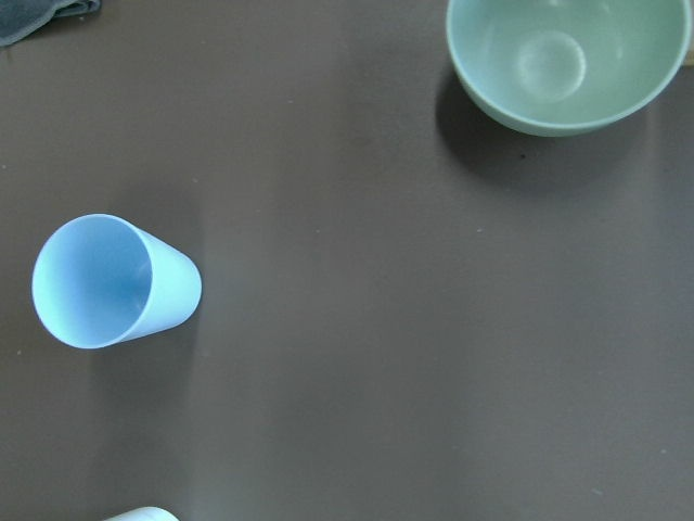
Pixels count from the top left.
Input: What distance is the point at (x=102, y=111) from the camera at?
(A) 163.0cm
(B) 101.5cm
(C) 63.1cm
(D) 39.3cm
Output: D
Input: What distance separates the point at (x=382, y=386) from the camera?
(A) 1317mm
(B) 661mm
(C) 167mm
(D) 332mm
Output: D
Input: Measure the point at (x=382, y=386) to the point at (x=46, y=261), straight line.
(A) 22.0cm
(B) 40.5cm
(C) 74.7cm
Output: A
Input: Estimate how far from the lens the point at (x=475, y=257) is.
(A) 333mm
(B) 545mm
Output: A
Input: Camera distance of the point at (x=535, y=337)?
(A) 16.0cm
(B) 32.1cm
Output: B
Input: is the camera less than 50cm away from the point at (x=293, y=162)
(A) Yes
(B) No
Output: A
